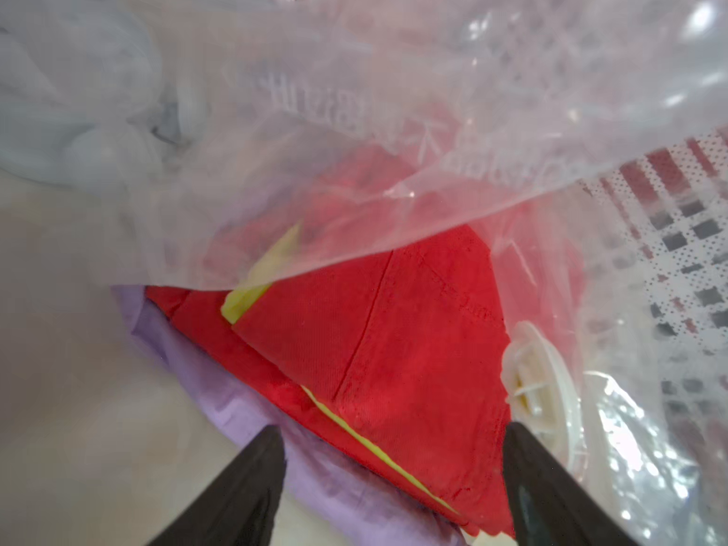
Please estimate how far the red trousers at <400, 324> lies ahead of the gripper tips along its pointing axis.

Roughly 10.6 centimeters.

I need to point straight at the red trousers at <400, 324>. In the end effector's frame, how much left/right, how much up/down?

Move 0.6 centimeters to the right and 4.1 centimeters down.

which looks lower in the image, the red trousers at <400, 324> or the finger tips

In the image, the finger tips appear lower than the red trousers at <400, 324>.

